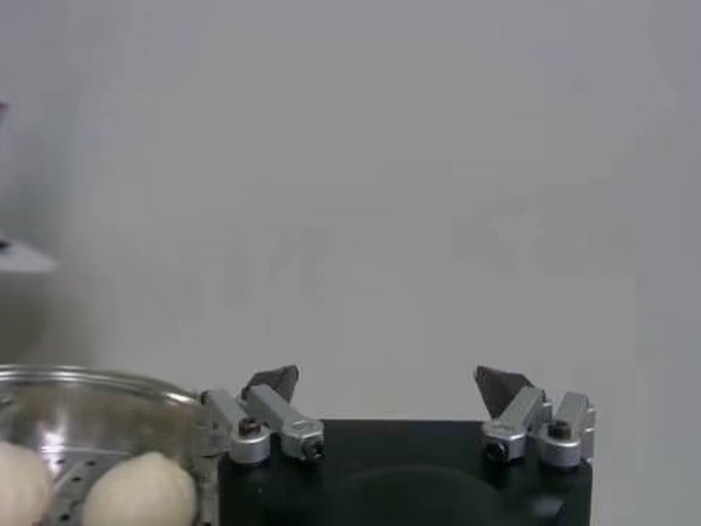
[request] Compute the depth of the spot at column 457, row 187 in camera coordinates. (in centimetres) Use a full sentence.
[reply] From the viewpoint of this photo, the spot at column 457, row 187 is 50.2 centimetres away.
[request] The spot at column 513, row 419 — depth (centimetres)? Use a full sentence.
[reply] From where the picture was taken, the spot at column 513, row 419 is about 16.1 centimetres away.
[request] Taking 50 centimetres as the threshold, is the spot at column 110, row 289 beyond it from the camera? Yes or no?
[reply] yes
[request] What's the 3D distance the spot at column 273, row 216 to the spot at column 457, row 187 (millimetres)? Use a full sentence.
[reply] The distance separating the spot at column 273, row 216 and the spot at column 457, row 187 is roughly 279 millimetres.
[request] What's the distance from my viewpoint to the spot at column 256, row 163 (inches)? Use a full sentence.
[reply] Seen from the camera, the spot at column 256, row 163 lies at a depth of 27.3 inches.
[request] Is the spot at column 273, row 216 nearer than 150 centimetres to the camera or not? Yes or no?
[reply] yes
